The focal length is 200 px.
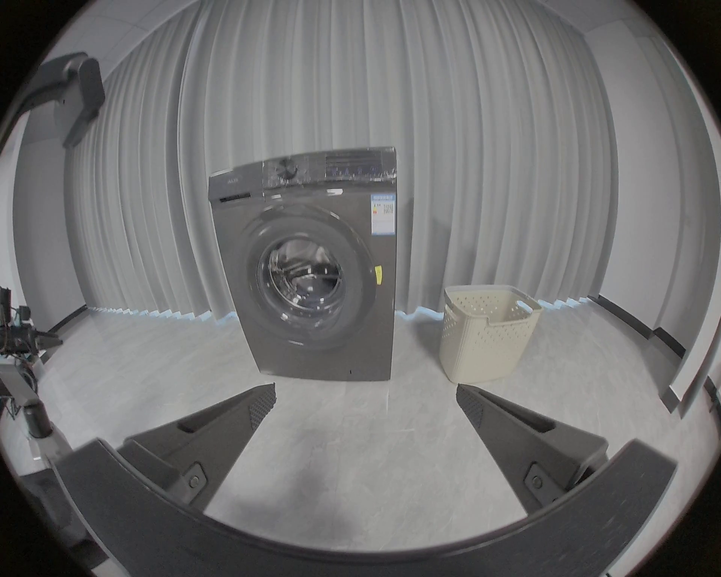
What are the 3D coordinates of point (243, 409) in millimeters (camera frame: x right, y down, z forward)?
(-51, 53, 70)

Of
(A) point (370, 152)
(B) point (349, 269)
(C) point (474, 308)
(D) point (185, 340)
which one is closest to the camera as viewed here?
(A) point (370, 152)

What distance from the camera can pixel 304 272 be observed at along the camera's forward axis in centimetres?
68.9

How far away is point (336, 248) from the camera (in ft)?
1.864

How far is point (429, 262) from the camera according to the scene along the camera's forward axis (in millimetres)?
1173

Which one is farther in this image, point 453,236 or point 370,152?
point 453,236

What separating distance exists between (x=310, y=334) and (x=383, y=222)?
46.0 cm

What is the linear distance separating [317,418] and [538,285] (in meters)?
1.654

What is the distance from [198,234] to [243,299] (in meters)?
0.844

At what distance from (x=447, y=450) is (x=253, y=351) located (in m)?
0.831

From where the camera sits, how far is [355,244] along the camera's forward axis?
561mm

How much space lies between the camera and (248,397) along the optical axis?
75mm

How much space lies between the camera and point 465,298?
831 millimetres

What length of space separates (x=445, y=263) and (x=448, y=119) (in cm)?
84.9

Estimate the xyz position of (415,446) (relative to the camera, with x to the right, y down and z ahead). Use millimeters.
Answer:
(181, 519, 520)

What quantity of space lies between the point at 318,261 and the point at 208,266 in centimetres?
102.4

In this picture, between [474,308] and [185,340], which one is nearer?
[474,308]

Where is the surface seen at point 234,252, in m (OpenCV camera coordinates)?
(-0.424, -0.122, 0.584)

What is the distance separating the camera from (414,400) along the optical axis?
0.695 metres

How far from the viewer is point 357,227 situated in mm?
537

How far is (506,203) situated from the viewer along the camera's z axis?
95.8 cm

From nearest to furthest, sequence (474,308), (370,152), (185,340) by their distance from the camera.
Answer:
(370,152)
(474,308)
(185,340)
